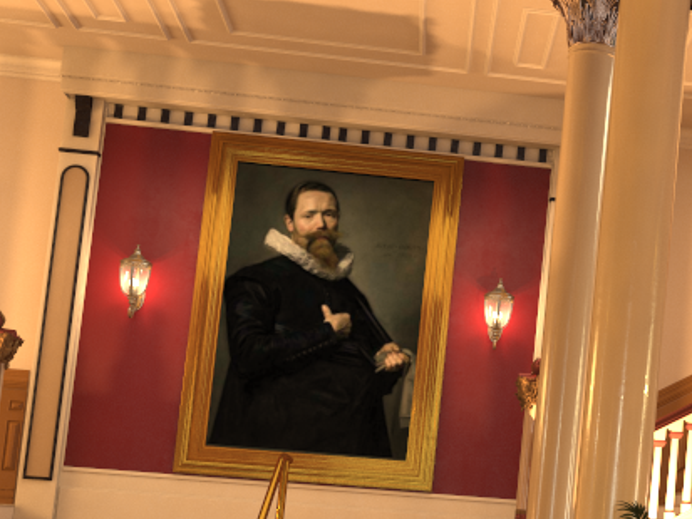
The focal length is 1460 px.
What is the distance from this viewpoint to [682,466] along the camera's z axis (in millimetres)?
14764

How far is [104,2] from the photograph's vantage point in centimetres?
1377

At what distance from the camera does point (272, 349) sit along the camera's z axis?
1497 cm

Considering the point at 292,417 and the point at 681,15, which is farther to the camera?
the point at 292,417

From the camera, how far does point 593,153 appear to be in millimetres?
10148

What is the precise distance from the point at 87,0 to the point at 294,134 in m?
2.58

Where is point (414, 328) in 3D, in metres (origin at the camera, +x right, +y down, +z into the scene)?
(0.72, 0.71, 14.93)

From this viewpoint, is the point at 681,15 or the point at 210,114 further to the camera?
the point at 210,114

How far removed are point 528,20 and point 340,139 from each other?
3.18 metres

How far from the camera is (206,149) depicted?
50.5ft

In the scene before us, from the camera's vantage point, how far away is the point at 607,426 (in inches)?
263

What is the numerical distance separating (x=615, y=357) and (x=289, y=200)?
8754 millimetres

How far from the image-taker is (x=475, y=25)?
13.0m

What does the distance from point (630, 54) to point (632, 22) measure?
16cm

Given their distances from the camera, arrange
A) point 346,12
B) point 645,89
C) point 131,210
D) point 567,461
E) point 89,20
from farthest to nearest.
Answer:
point 131,210
point 89,20
point 346,12
point 567,461
point 645,89

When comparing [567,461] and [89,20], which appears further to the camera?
[89,20]

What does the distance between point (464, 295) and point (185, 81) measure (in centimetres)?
347

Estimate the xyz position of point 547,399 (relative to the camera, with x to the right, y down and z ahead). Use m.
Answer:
(1.39, 0.96, 9.90)

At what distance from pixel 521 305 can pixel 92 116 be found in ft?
15.3

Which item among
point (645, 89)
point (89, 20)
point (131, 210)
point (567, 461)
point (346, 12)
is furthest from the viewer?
point (131, 210)

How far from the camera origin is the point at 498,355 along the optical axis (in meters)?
14.9

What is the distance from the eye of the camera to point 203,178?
1533 cm

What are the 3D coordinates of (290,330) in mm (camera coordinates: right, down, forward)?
(-509, 727, 14997)
